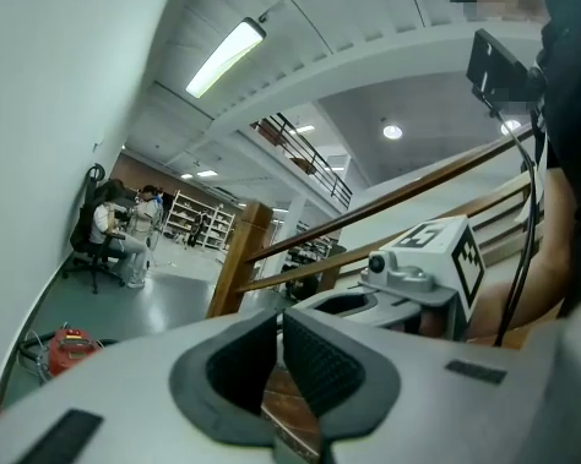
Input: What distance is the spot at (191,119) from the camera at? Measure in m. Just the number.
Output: 2.4
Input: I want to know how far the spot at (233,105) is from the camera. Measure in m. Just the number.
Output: 2.1
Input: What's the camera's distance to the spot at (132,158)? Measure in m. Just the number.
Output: 4.3
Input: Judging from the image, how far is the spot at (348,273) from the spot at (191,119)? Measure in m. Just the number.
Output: 3.2
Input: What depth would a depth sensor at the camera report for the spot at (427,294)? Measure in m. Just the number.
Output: 0.1
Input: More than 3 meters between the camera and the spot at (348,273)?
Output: No.
